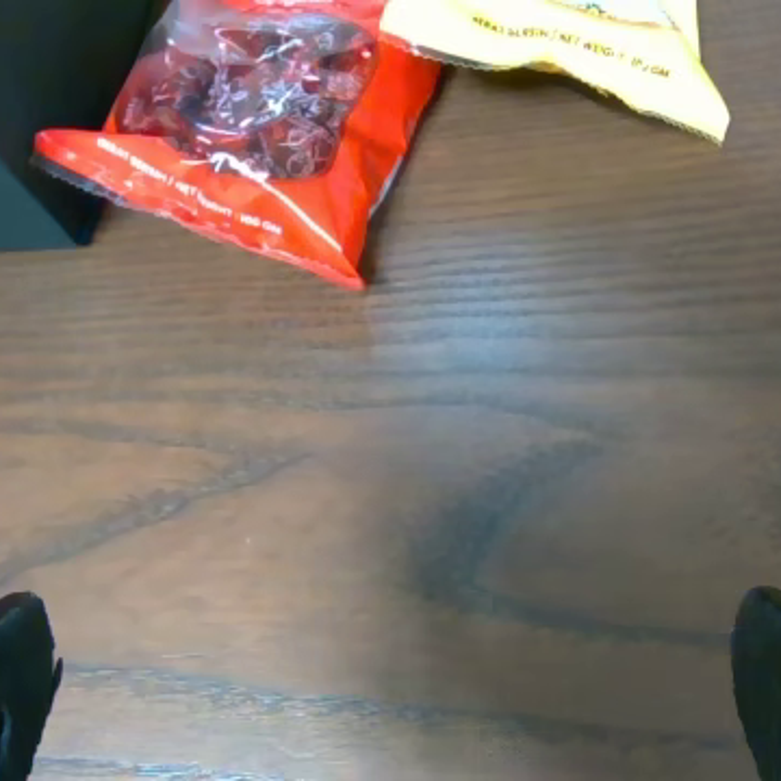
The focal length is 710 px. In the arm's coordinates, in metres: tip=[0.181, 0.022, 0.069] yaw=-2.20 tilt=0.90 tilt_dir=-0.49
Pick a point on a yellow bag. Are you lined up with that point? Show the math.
Yellow bag: at (617, 42)
Going straight down, the gripper lands at: (440, 685)
Error right in the image ≈ 0.061 m
Error up in the image ≈ 0.174 m
Image right, in the arm's axes = (cos(yaw), sin(yaw)) = (cos(-2.20), sin(-2.20)) = (-0.589, -0.808)
Image up, in the arm's axes = (-sin(yaw), cos(yaw)) = (0.808, -0.589)
Move = error right × image right + error up × image up = 0.061 × (-0.589, -0.808) + 0.174 × (0.808, -0.589) = (0.105, -0.152) m
Goal = tip + move = (0.181, 0.022) + (0.105, -0.152) = (0.286, -0.130) m
Length of the move = √(0.105² + (-0.152)²) = 0.185 m
Lined up (within 0.02 m)? 0.185 ≥ 0.02, so no
